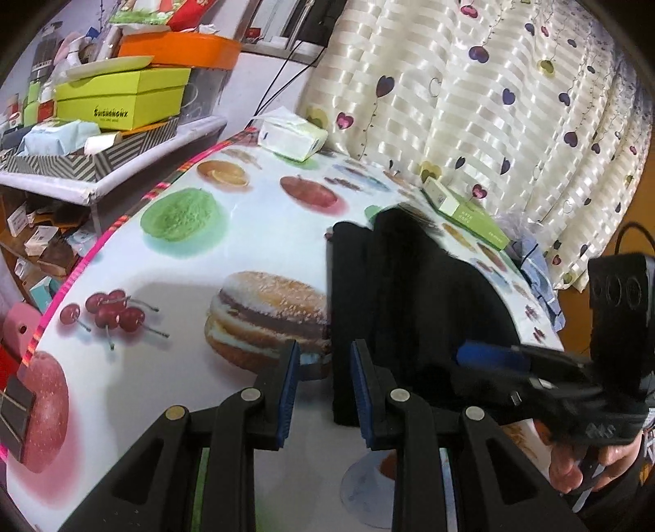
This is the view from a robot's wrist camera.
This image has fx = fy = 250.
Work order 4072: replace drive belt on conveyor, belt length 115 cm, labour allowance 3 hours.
Figure out whether the tablecloth at x=254, y=229 or the spot at pixel x=130, y=317 is nearer the camera. Answer in JSON. -> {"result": "spot at pixel x=130, y=317"}
Let me check the distance from the tablecloth at x=254, y=229 to the spot at pixel x=130, y=317. In metres, please. Answer in JSON. -> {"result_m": 0.135}
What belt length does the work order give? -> The work order gives a belt length of 115 cm.
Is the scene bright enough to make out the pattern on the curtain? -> Yes, the scene is bright enough to see the hearts on the curtain clearly.
Is the distance from the camera to the spot at pixel x=355, y=87 greater than the distance to the spot at pixel x=216, y=262? Answer in JSON. -> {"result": true}
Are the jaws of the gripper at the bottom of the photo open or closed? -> The gripper's jaws are open.
distance from camera to the spot at pixel x=213, y=257? In metres, please. Answer in JSON. -> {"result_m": 0.182}
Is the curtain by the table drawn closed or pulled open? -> Drawn closed
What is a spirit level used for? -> A spirit level is used to check whether a surface is truly horizontal or vertical.
